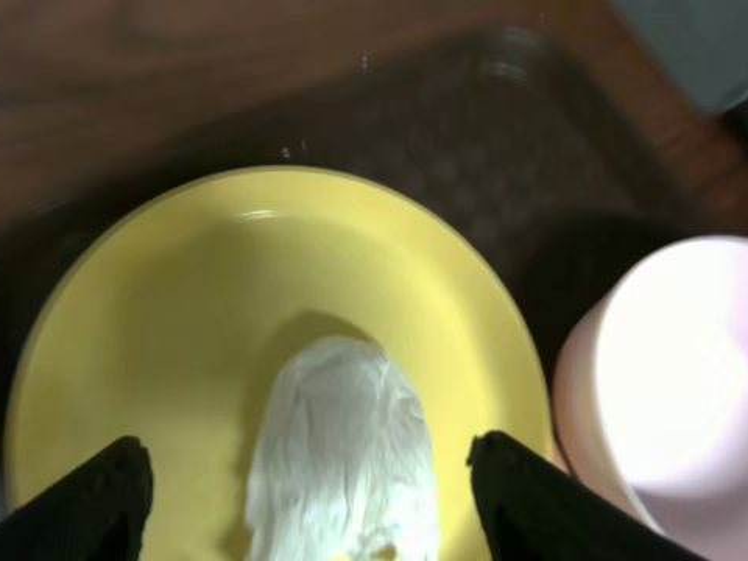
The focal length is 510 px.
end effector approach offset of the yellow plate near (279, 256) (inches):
4.9
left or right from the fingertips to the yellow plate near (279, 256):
left
